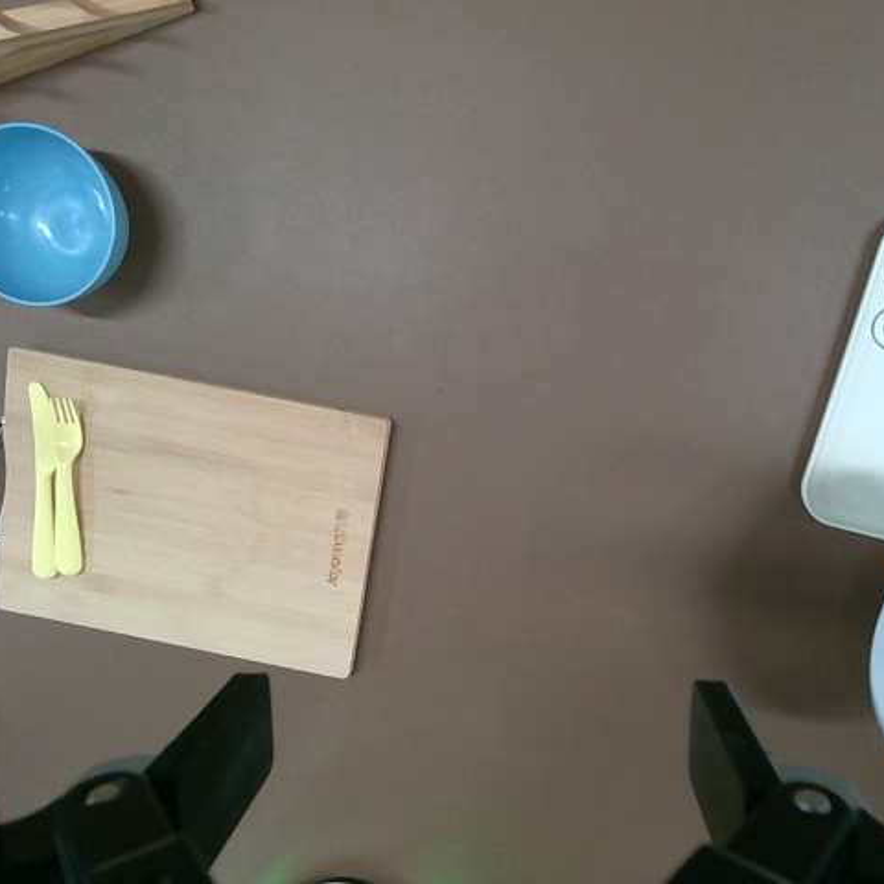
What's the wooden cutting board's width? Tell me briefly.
32.8cm or so.
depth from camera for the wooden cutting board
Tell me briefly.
About 61.6cm from the camera.
